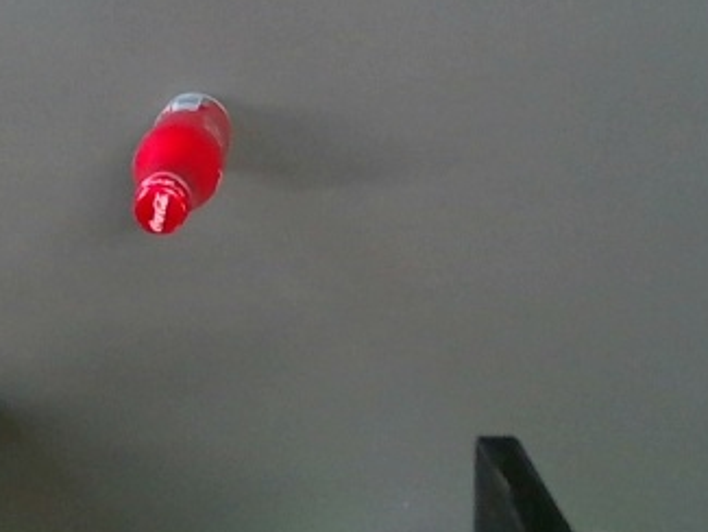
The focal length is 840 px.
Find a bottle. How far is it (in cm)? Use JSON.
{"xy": [181, 158], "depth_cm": 47.2}
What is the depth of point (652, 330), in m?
0.637
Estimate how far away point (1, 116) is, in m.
0.589
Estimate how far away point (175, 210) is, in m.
0.438
